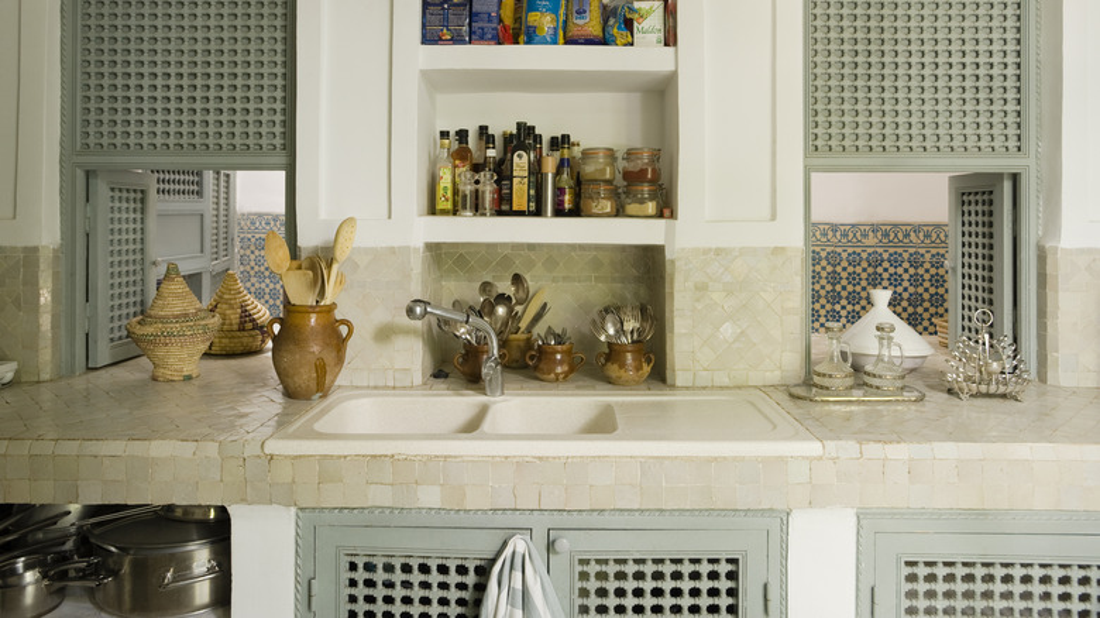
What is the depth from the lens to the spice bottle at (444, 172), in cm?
267.4
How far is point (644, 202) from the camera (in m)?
2.63
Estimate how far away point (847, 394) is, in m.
2.35
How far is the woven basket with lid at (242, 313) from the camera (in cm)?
312.3
